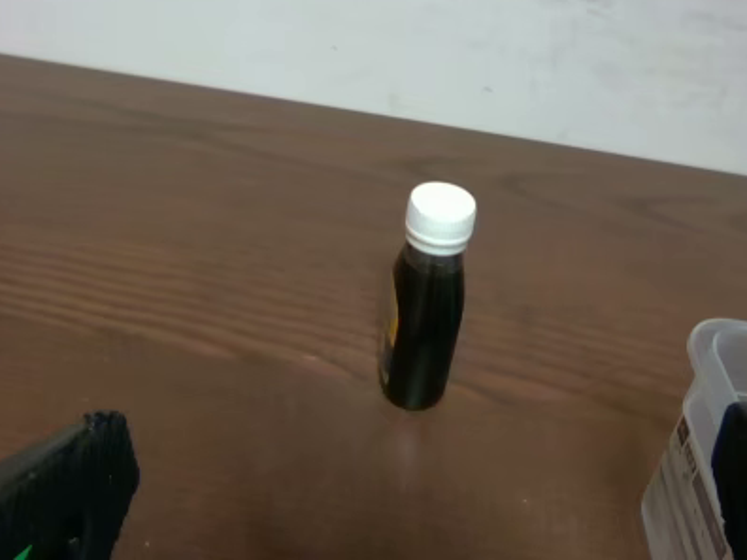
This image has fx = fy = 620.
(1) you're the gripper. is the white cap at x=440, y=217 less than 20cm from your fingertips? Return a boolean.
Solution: true
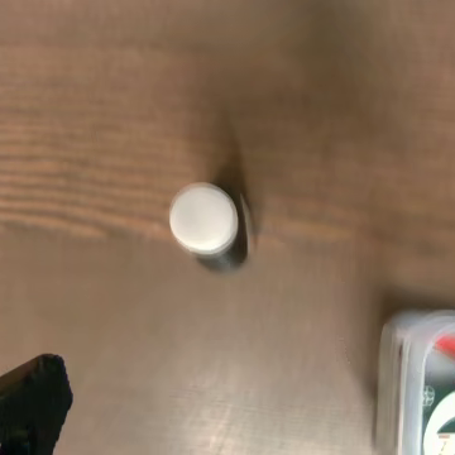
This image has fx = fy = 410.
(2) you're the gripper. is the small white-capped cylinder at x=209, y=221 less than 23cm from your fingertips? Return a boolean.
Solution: true
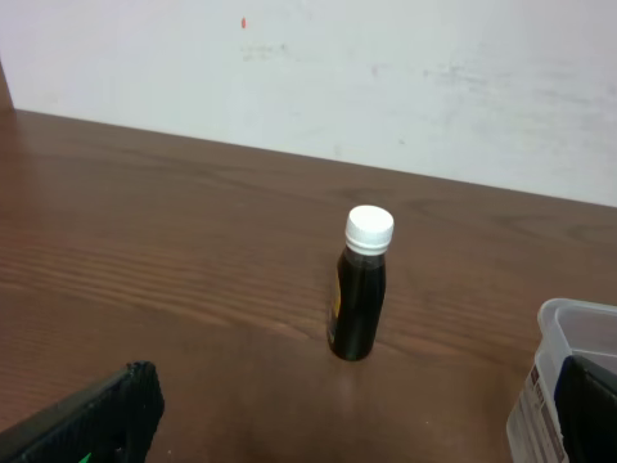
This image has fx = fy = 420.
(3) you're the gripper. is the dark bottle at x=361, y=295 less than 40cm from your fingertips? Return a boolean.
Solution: true
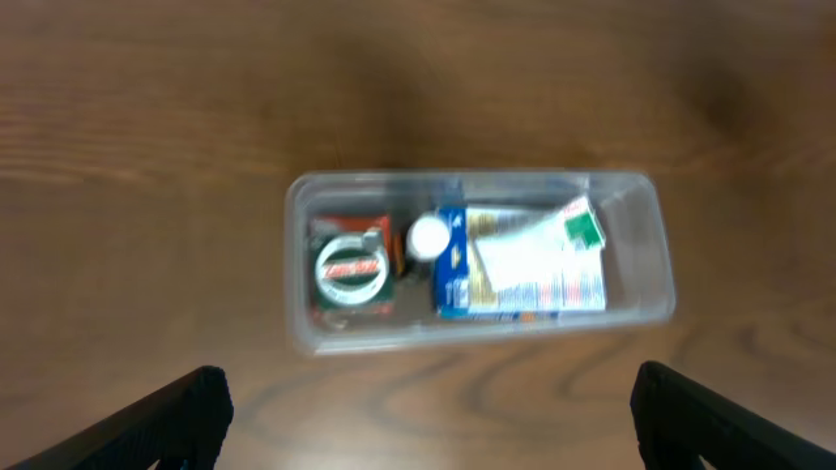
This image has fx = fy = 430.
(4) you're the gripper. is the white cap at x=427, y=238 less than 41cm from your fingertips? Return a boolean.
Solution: true
